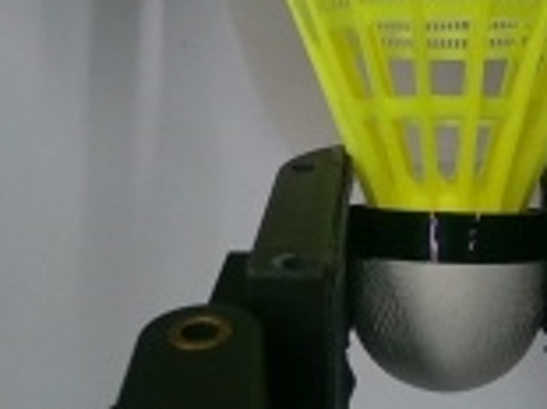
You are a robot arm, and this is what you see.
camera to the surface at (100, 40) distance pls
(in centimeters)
32.4 centimeters
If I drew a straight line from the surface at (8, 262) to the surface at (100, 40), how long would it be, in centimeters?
9.6 centimeters
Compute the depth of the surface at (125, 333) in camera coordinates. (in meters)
0.289 meters
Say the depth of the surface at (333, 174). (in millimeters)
95 millimeters
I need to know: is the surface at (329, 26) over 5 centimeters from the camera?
Yes
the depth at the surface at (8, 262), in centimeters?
30.0 centimeters
